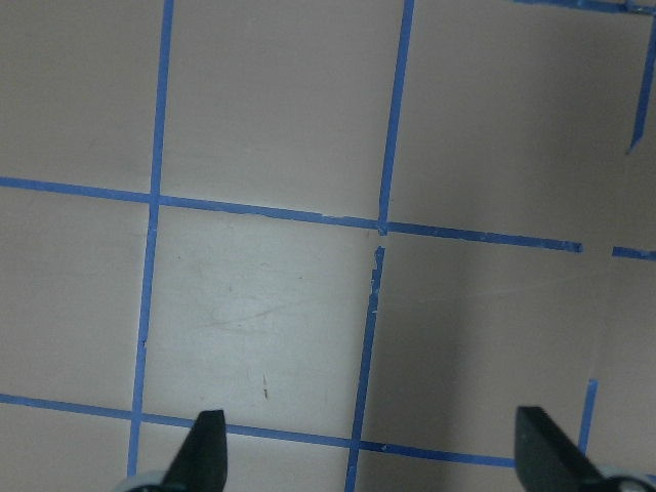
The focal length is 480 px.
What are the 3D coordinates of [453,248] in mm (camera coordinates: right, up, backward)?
(127, -1, -491)

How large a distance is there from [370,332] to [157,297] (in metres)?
0.23

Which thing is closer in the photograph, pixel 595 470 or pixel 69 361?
pixel 595 470

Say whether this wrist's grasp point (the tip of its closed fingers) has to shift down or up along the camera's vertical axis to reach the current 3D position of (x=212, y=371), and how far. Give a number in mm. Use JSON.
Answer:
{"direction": "down", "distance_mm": 76}

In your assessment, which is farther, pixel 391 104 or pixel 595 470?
pixel 391 104

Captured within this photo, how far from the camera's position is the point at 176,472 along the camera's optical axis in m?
0.11

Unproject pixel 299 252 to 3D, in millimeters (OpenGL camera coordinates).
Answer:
(-32, -5, -497)

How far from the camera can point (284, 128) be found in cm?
48.5

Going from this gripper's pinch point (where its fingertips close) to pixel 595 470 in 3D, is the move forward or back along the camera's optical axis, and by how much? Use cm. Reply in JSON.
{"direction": "back", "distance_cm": 4.9}

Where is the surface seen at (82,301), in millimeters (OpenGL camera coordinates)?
(-266, -58, -510)

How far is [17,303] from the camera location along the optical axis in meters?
0.51

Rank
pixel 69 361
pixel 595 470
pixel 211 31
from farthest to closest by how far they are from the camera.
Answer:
pixel 69 361, pixel 211 31, pixel 595 470

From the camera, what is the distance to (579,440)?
1.663 feet

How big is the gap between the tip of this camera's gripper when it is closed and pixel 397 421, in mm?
379

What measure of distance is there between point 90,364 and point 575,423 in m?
0.53

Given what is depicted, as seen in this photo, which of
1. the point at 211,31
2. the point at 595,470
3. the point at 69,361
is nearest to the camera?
the point at 595,470

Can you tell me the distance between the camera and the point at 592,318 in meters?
0.49

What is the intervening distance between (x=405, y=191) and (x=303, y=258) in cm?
12.6

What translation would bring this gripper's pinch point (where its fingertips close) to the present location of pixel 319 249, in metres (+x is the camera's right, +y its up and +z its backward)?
(-0.024, 0.056, -0.336)

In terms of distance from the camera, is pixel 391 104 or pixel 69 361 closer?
pixel 391 104

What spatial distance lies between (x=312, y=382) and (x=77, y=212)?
0.31m

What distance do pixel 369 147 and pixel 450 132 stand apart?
0.08m

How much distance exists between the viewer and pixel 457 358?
50.2 cm

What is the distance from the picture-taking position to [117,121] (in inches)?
19.28

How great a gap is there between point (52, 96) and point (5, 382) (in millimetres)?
315

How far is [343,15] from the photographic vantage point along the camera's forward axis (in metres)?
0.47

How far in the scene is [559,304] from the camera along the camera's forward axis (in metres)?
0.49
